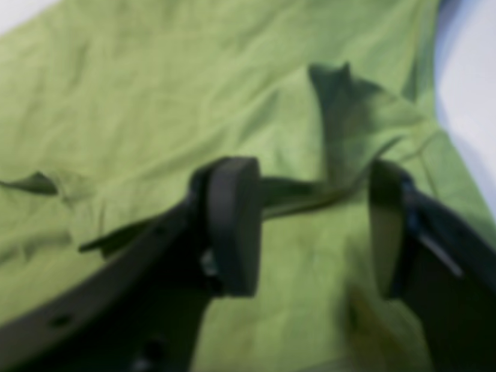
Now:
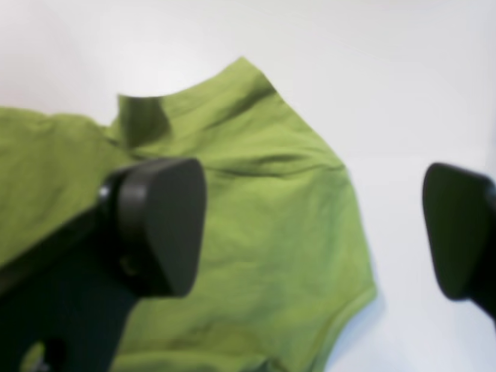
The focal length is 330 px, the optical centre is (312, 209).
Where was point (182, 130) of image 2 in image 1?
hidden
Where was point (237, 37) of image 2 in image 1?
hidden
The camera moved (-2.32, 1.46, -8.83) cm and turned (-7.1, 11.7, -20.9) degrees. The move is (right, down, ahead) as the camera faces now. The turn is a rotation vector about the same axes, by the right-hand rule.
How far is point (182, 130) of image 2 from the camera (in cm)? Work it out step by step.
Same point in image 1: hidden, so can't triangulate
Depth by eye: about 26.8 cm
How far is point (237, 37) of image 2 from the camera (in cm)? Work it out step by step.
Same point in image 1: hidden, so can't triangulate
Depth by eye: about 28.3 cm
